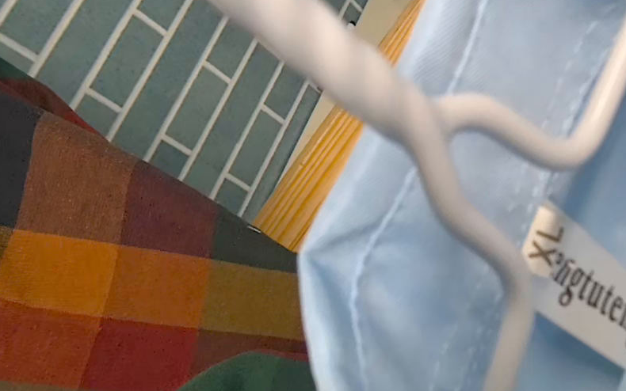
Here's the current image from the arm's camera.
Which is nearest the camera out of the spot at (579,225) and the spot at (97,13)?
The spot at (579,225).
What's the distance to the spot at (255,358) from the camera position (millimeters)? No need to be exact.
257 mm.
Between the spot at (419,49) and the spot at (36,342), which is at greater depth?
The spot at (36,342).
